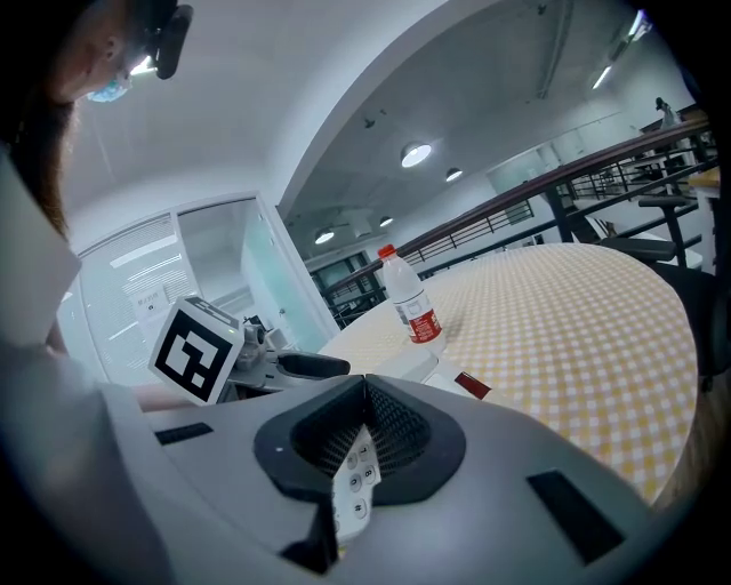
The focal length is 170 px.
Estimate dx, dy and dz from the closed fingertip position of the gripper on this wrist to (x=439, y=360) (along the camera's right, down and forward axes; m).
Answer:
(0.097, 0.032, 0.085)

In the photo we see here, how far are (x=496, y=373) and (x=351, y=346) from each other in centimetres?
45.2

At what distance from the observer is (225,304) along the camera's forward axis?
1.410 metres

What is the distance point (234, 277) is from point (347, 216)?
384.4cm

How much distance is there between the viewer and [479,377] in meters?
0.205

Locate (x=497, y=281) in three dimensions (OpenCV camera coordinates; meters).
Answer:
(0.386, -0.027, 0.431)

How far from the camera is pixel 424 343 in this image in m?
0.304

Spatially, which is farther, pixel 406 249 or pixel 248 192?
pixel 248 192

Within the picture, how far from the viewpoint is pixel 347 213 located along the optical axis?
15.800 ft

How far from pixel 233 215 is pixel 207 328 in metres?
2.197

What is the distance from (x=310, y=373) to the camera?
197 millimetres

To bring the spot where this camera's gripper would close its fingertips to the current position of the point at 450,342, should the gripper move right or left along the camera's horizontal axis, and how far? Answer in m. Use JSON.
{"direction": "right", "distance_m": 0.179}

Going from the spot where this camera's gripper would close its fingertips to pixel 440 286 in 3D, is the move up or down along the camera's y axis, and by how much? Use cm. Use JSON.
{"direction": "up", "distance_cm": 7.2}

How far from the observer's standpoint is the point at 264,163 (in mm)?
1761

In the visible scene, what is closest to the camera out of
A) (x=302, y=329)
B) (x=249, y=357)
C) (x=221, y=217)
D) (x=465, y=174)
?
(x=249, y=357)

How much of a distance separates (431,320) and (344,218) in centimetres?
502.4

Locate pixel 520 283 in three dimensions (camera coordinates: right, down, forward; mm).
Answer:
(390, -17, 347)

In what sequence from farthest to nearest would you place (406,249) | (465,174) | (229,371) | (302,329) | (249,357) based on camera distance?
(465,174), (302,329), (406,249), (249,357), (229,371)

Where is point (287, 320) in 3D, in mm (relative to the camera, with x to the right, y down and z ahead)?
(-1086, 416, 2273)

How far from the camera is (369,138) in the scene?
251.5 centimetres

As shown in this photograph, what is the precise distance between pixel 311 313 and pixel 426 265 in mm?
5972

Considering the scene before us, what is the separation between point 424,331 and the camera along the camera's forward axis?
29.8 centimetres

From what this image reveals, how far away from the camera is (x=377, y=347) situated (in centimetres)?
46.4

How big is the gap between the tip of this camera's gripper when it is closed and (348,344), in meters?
0.518

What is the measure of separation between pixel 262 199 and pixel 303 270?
99.4 cm

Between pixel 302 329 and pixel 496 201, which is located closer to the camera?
pixel 496 201

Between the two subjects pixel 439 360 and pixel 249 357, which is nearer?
pixel 249 357
